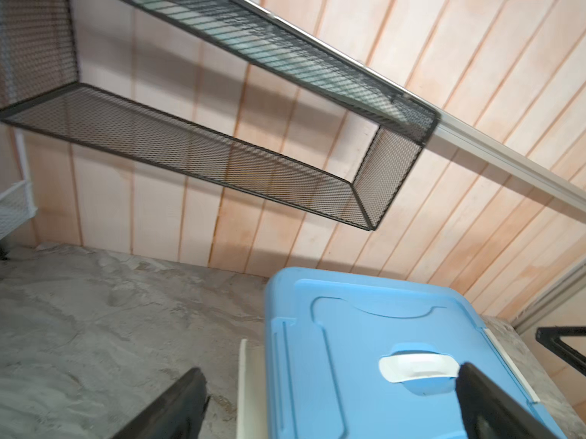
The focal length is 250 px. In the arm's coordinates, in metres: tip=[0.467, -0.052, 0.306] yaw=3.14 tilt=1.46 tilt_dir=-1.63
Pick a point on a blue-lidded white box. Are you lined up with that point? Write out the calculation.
Blue-lidded white box: at (359, 334)
Going straight down, the gripper lands: below the image
Offset right in the image ≈ 0.088 m
Offset up in the image ≈ 0.120 m
Image right, in the arm's axes = (cos(yaw), sin(yaw)) = (cos(3.14), sin(3.14)) = (-1.000, 0.002)
Image up, in the arm's axes = (-sin(yaw), cos(yaw)) = (-0.002, -1.000)
Move = offset right · image right + offset up · image up = 0.088 · (-1.000, 0.002) + 0.120 · (-0.002, -1.000) = (-0.088, -0.120) m
Target = tip + move = (0.467, -0.052) + (-0.088, -0.120) = (0.379, -0.172) m
Distance to move = √((-0.088)² + (-0.120)²) = 0.149 m
Lined up (within 0.02 m)? 0.149 ≥ 0.02, so no
